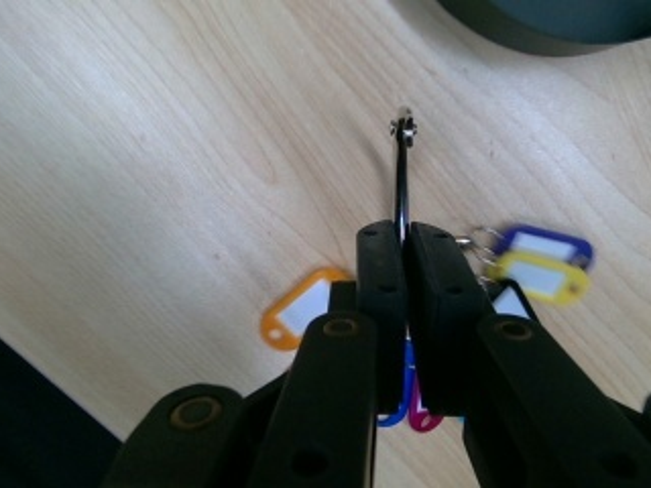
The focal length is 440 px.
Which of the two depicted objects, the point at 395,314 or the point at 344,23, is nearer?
the point at 395,314

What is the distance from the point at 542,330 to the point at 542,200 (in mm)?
138

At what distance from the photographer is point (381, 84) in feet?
0.582

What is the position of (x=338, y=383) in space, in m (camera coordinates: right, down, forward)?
(0.002, 0.019, 0.061)

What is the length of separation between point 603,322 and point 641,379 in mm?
42

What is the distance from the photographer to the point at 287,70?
0.578 feet

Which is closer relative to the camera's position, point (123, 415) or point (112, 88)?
point (112, 88)

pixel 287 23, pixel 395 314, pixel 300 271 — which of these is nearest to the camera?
pixel 395 314

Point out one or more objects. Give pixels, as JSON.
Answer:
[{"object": "metal ring", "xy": [401, 173]}]

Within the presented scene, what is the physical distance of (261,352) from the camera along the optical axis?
20.5cm

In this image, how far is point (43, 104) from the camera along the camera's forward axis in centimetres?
18.0

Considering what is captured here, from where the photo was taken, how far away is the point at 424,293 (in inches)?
3.30

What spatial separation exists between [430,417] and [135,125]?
0.604 ft

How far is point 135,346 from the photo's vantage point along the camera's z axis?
0.203 metres

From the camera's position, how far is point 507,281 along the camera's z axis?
0.190 m

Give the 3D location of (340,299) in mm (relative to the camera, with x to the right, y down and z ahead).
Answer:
(3, 12, 92)

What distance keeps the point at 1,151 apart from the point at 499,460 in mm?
205

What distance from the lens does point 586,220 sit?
19.1 cm
